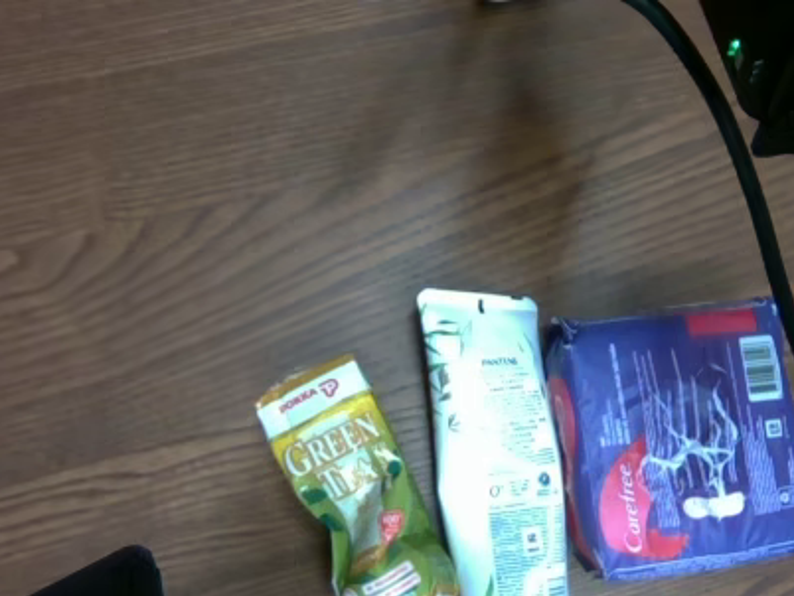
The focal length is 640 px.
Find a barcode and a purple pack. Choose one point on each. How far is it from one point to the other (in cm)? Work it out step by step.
Barcode: at (763, 372), depth ≈ 31.8 cm
Purple pack: at (692, 502), depth ≈ 30.3 cm
Offset in the image plane ≈ 7.3 cm
Depth offset = 31.8 − 30.3 = 1.5 cm
Distance = √(offset in the image plane² + depth offset²) = √(7.3² + 1.5²) = 7.5 cm
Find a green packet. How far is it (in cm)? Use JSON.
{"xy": [322, 423], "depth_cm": 30.1}
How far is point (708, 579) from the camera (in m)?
0.359
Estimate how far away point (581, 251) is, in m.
0.376
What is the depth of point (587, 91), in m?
0.391
